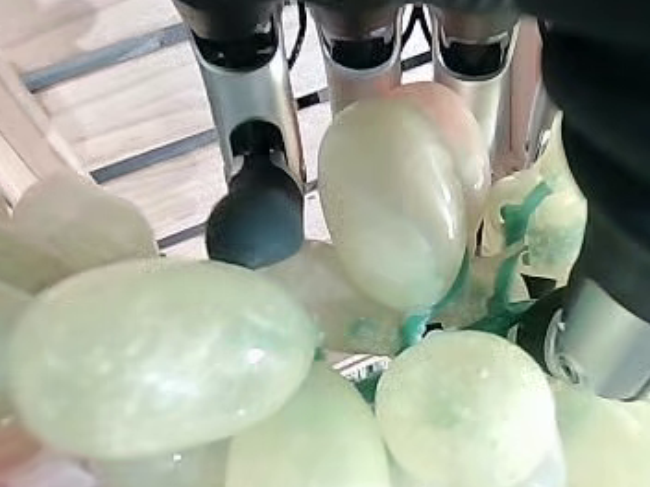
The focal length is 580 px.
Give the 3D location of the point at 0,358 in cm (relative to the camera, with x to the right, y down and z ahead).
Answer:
(-4.9, 1.8, 9.6)

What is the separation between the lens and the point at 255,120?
0.438 ft

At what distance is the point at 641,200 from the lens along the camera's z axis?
61mm

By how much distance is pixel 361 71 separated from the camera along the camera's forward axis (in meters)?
0.13

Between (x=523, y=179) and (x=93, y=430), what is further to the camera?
(x=523, y=179)

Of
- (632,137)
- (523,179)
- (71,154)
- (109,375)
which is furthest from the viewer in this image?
(71,154)

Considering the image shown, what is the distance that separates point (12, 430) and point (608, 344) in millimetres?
91

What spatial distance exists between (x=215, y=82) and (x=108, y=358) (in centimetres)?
6.9

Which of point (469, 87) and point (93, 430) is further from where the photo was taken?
point (469, 87)

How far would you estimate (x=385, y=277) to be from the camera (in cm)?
9.5

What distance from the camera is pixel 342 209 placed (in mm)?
98

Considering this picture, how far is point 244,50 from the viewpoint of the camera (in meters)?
0.12

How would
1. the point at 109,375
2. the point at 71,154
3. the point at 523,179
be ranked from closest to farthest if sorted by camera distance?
1. the point at 109,375
2. the point at 523,179
3. the point at 71,154

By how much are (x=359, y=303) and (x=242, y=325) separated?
0.02 meters

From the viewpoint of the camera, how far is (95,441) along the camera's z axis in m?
0.08

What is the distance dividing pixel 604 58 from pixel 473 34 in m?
0.07

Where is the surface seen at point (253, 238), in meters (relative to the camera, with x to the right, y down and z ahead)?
(-0.012, 0.000, 0.103)

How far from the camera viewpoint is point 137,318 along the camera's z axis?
82 millimetres

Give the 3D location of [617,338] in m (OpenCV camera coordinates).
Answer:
(0.042, 0.014, 0.078)

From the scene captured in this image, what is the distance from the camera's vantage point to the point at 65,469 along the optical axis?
0.09m

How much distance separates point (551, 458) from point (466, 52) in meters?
0.09
